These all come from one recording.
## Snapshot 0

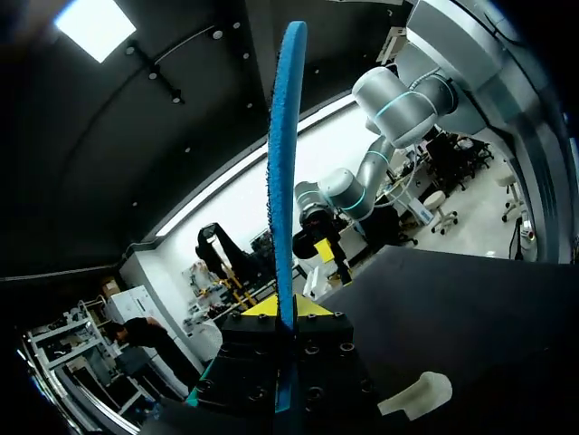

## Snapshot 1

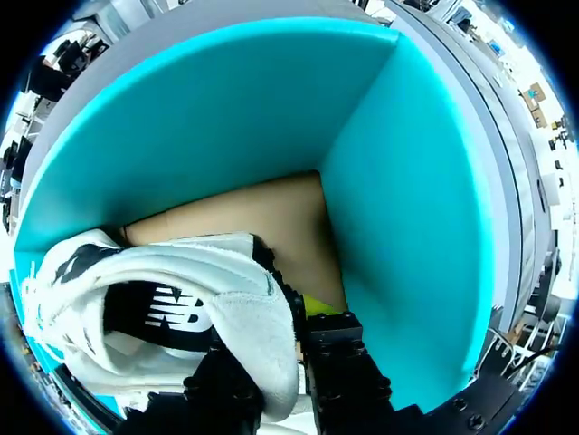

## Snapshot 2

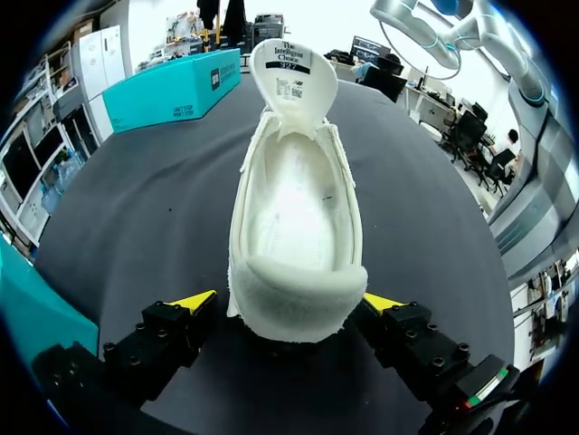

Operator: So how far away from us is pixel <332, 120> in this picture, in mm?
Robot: 372 mm
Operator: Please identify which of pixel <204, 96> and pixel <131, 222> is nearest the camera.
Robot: pixel <131, 222>
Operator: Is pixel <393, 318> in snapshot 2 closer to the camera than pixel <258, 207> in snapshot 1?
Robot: yes
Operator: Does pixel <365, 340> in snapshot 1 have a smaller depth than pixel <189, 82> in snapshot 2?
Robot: yes
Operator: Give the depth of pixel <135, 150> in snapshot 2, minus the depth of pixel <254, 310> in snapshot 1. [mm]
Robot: 201 mm
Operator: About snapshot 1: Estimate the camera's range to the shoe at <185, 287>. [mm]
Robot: 67 mm
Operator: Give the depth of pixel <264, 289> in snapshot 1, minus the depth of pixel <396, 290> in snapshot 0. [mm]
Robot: -480 mm
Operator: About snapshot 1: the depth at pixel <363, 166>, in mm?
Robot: 83 mm
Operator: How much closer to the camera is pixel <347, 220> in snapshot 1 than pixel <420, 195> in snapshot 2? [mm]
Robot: 138 mm
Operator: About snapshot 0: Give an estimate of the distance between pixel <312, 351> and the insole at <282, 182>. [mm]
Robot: 68 mm
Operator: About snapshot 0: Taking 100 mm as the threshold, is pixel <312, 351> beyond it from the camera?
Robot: no
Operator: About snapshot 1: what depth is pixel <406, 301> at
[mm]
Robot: 66 mm
